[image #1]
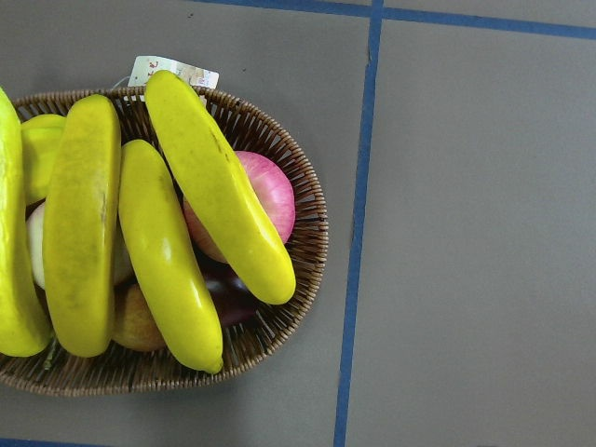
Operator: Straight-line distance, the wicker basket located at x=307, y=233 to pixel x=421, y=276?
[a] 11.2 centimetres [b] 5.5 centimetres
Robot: a
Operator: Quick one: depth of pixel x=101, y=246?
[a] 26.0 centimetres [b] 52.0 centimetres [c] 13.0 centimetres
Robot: a
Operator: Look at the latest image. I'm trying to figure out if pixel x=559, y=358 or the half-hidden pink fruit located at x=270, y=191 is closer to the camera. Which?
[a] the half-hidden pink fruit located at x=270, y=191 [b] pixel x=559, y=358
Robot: a
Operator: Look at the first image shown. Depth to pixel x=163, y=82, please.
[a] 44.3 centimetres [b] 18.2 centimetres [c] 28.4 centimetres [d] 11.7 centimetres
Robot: c
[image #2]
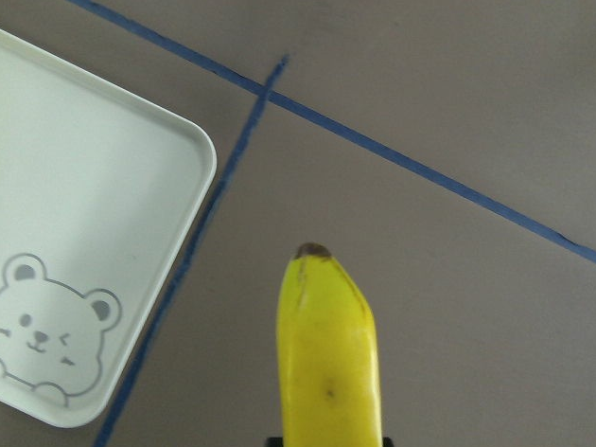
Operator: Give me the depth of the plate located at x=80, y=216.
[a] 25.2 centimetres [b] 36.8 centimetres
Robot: b
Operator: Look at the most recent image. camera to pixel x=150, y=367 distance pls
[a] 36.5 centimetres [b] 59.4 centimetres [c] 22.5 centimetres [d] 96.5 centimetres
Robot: a
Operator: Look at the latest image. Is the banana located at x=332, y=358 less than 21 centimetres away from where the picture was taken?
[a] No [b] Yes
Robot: b
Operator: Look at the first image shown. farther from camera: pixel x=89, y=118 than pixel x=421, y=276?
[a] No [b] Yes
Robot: a
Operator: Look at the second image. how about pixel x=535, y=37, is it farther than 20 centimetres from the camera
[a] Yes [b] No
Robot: a
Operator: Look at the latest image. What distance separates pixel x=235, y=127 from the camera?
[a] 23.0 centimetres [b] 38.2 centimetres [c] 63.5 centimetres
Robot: b
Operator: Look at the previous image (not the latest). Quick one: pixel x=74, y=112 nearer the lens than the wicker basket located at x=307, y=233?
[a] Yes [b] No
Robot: a
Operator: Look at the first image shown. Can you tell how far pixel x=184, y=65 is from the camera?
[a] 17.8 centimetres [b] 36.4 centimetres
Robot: b
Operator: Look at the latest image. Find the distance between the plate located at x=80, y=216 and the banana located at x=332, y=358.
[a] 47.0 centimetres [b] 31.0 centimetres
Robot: b
